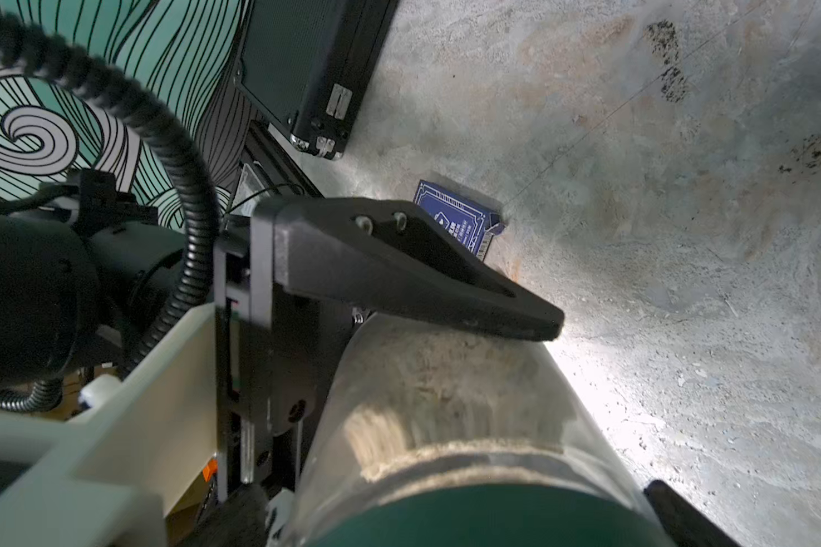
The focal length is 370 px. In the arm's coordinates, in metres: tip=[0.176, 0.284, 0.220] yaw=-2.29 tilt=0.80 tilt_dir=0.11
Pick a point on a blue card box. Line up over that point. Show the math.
Blue card box: pixel (457, 218)
Where the gripper would land: (631, 376)
Gap right in the image ≈ -0.138 m
Gap up in the image ≈ 0.120 m
Image right, in the arm's axes = (cos(yaw), sin(yaw)) = (cos(-2.29), sin(-2.29)) = (-0.659, -0.752)
Image up, in the arm's axes = (-sin(yaw), cos(yaw)) = (0.752, -0.659)
Move = gap right × image right + gap up × image up = -0.138 × (-0.659, -0.752) + 0.120 × (0.752, -0.659) = (0.181, 0.025) m
New position = tip + move = (0.176, 0.284) + (0.181, 0.025) = (0.357, 0.309) m
Distance to move = √(0.181² + 0.025²) = 0.183 m
Lined up already (within 0.02 m)? 0.183 ≥ 0.02, so no
